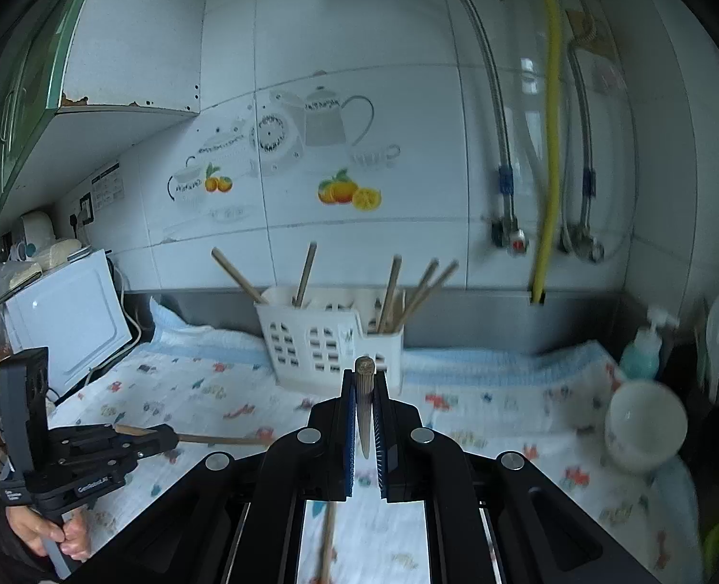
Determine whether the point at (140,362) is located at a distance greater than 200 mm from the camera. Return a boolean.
True
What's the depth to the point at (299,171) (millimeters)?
441 mm.
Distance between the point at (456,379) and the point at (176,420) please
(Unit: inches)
17.2 in.
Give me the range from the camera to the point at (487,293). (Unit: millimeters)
433 mm.
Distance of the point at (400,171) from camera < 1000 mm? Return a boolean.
True
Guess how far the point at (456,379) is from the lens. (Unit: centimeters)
41.6 cm.
